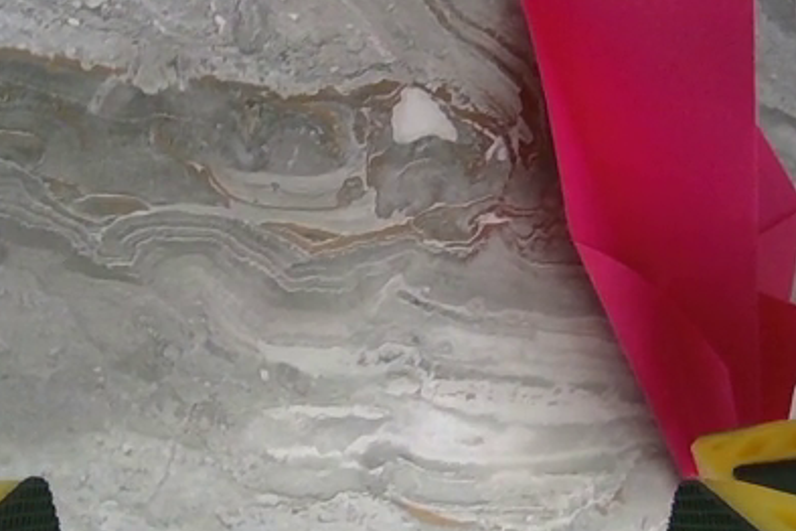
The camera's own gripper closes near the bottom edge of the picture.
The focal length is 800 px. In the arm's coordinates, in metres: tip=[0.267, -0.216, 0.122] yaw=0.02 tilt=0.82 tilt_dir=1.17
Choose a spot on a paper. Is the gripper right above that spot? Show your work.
Paper: pixel (687, 209)
Going straight down, the gripper lands at: (180, 492)
Gap right in the image: about 0.137 m
Gap up in the image: about 0.077 m
Image right, in the arm's axes = (cos(yaw), sin(yaw)) = (cos(0.02), sin(0.02)) = (1.000, 0.020)
Image up, in the arm's axes = (-sin(yaw), cos(yaw)) = (-0.020, 1.000)
Move = gap right * image right + gap up * image up = 0.137 * (1.000, 0.020) + 0.077 * (-0.020, 1.000) = (0.135, 0.080) m
Goal = tip + move = (0.267, -0.216) + (0.135, 0.080) = (0.402, -0.136) m
Length of the move = sqrt(0.135^2 + 0.080^2) = 0.157 m
Lined up (within 0.02 m)? 0.157 >= 0.02, so no
